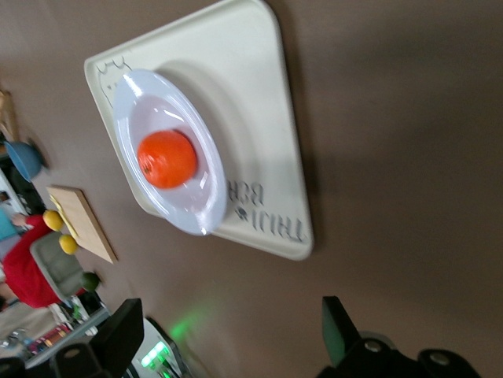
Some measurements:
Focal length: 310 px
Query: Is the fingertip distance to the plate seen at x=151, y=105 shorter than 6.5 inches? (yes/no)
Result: No.
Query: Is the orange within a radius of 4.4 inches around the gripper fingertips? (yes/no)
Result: No.
